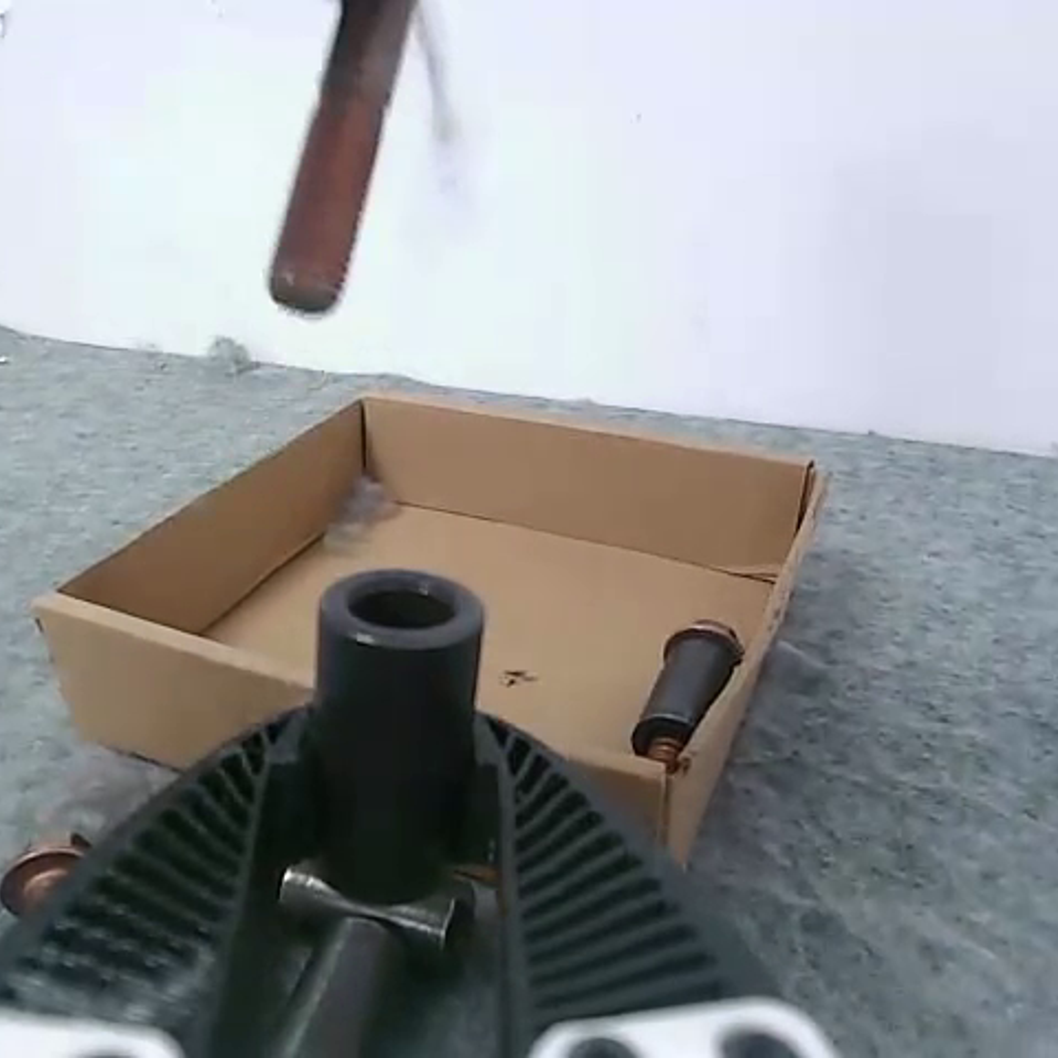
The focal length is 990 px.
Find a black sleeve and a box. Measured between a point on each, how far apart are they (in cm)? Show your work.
Black sleeve: at (397, 662), depth ≈ 10.4 cm
Box: at (153, 662), depth ≈ 21.3 cm
Gap in the image plane ≈ 6.0 cm
Depth gap = 21.3 − 10.4 = 10.9 cm
Straight-line distance = √(gap in the image plane² + depth gap²) = √(6.0² + 10.9²) = 12.4 cm
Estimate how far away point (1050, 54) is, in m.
0.327
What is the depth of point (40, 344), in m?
0.605
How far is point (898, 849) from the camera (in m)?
0.203
